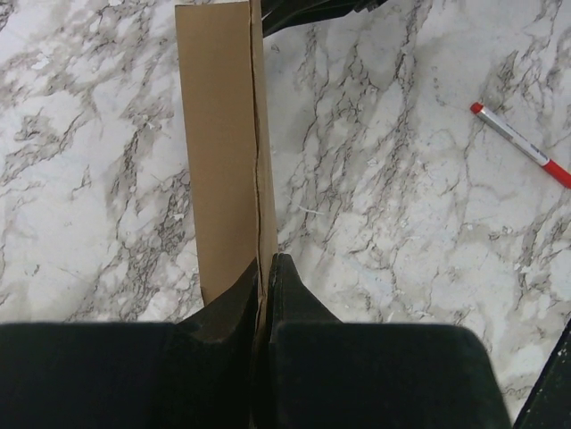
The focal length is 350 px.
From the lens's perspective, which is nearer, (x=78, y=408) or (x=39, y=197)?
(x=78, y=408)

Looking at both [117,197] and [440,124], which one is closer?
[117,197]

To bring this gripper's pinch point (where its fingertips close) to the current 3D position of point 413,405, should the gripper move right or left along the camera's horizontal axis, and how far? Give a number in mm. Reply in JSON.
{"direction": "right", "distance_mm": 18}

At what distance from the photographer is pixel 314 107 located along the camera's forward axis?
1.113ft

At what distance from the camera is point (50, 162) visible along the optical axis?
0.994 ft

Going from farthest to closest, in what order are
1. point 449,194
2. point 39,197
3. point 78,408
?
1. point 449,194
2. point 39,197
3. point 78,408

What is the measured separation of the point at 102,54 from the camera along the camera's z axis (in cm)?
31.3

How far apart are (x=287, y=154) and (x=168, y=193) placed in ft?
0.381

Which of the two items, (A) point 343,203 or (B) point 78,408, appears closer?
(B) point 78,408

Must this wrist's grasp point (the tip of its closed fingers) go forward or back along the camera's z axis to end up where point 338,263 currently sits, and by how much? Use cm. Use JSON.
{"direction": "forward", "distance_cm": 18.8}

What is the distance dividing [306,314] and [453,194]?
322mm

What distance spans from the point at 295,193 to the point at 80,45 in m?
0.235

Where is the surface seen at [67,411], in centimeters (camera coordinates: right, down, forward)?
(-1.9, 1.6, 2.9)

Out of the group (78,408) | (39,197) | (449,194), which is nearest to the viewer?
(78,408)

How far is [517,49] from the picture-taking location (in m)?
0.375

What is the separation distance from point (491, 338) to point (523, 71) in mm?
286

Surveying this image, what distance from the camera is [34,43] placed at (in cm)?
30.5

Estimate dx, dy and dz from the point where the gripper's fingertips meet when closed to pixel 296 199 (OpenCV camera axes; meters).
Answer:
(0.015, -0.037, 0.184)

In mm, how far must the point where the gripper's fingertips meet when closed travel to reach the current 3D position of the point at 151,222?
202

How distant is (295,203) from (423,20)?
0.235m

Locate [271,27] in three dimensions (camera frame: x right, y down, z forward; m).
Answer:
(-0.012, -0.132, 0.239)

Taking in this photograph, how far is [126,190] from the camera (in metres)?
0.311

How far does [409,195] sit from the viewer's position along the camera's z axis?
0.350 m

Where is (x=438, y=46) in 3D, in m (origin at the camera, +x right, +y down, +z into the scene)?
(0.156, -0.180, 0.361)

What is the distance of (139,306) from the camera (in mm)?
309

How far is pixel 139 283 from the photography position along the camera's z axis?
0.310 m

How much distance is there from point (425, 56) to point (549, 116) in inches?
6.09
